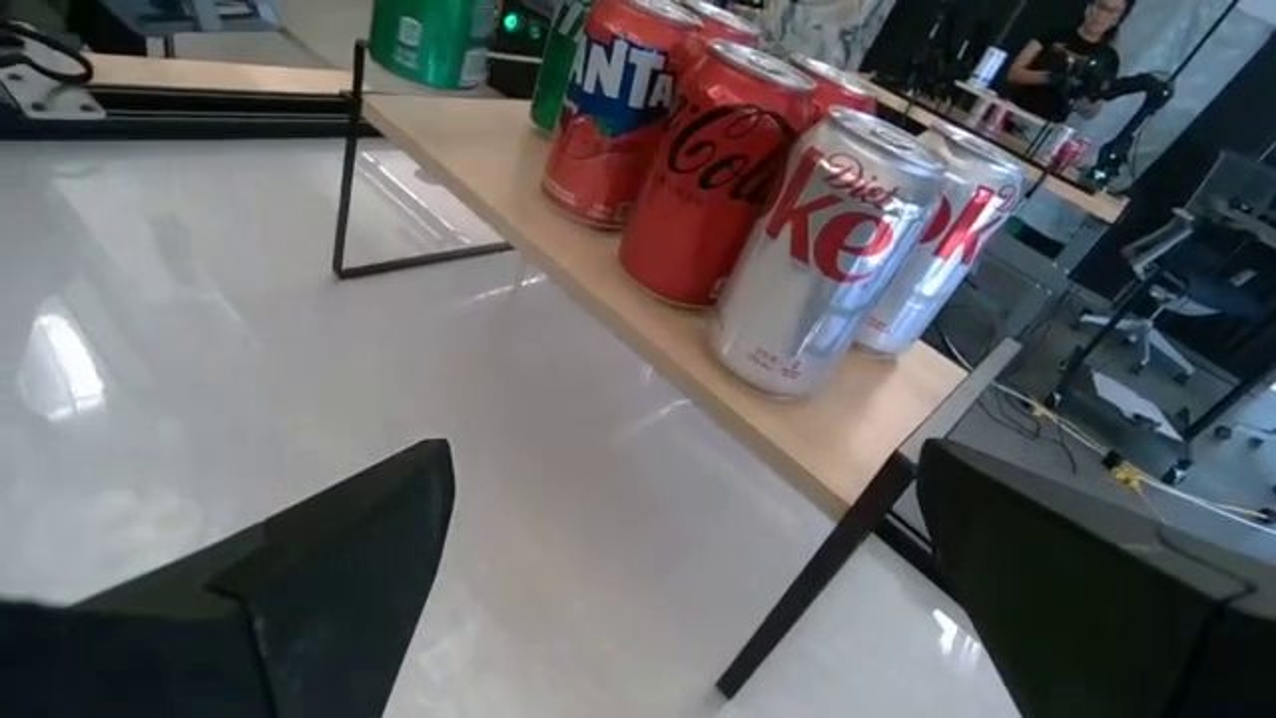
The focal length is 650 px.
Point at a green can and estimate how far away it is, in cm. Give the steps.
Pixel: (427, 42)
Edges: (369, 44), (485, 44)
Apparent size = 485 − 369 = 116 px
Real size ≈ 6.8 cm
Depth = focal length × real size ÷ apparent size = 650 × 6.8 ÷ 116 = 38.1 cm
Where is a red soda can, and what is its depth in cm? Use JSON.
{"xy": [619, 100], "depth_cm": 33.8}
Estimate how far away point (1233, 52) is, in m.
2.926
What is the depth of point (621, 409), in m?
0.500
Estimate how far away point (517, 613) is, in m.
0.342
